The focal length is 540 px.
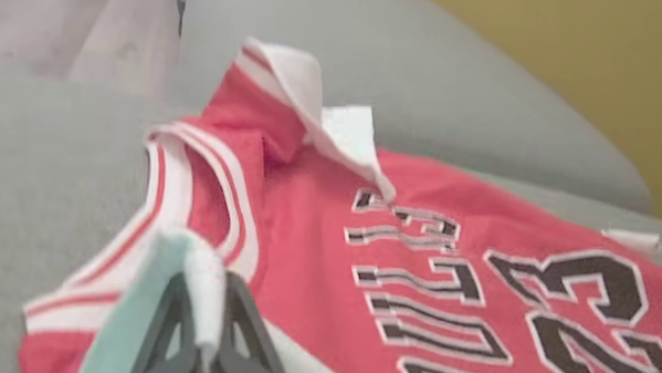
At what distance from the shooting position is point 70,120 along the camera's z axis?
294 millimetres

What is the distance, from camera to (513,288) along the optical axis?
0.286 metres

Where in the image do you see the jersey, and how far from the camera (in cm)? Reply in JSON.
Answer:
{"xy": [493, 353], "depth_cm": 24.1}

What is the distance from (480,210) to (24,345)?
0.271 meters

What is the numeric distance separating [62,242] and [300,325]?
102 mm

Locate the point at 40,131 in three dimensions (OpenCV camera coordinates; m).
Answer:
(-0.156, -0.032, 0.273)

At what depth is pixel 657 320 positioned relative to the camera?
0.303m

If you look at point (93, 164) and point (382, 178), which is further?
point (382, 178)

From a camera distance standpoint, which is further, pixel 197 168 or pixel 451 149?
pixel 451 149

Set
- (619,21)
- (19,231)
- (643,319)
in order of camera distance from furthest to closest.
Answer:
(619,21) > (643,319) > (19,231)

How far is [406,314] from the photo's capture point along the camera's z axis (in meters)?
0.242

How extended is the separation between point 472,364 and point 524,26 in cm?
106.7

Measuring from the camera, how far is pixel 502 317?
10.34 inches

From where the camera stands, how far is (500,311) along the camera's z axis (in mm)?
266

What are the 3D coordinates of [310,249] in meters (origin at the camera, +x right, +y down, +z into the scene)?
(-0.010, 0.029, 0.251)

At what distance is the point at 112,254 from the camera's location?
202mm

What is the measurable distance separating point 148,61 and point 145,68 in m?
0.059

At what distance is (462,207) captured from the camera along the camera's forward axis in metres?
0.348
